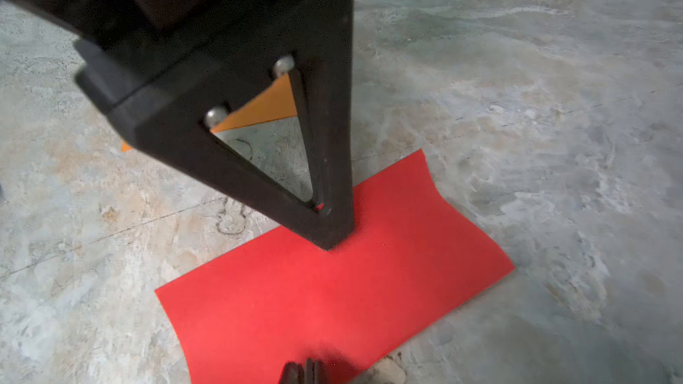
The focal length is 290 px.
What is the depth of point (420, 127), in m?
0.150
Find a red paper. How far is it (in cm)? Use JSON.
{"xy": [325, 308], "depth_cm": 10.9}
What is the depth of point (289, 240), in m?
0.124
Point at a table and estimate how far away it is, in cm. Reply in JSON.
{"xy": [549, 96], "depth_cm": 15.3}
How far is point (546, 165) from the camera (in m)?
0.132
